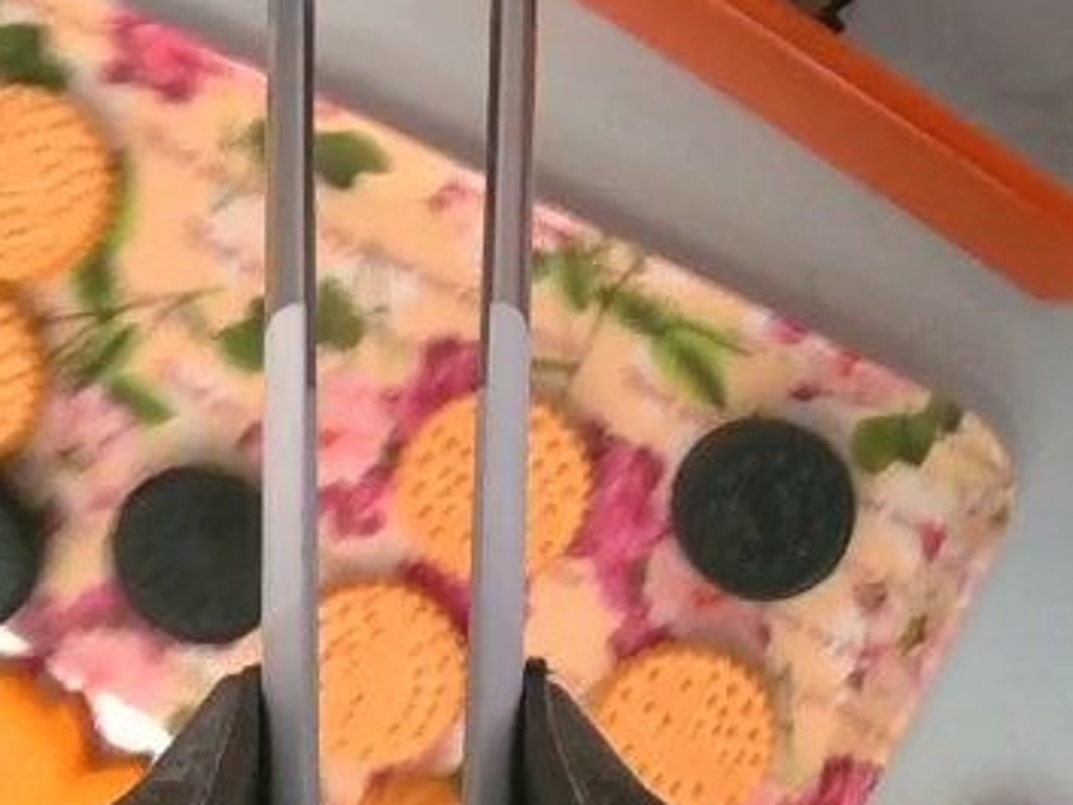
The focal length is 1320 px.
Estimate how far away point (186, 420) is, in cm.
33.5
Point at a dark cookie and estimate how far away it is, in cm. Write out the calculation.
Position in the image: (761, 499)
Opposite edges: (673, 508), (855, 508)
Span in pixels = 855 - 673 = 182 px
Actual span: about 4.6 cm
Depth = focal length * actual span / span in pixels = 1320 * 4.6 / 182 = 33.4 cm
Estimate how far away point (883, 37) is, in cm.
31.7
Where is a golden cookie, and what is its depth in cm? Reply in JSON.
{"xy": [7, 171], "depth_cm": 31.9}
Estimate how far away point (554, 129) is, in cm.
33.1
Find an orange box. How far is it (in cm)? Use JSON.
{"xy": [743, 41], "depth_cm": 28.7}
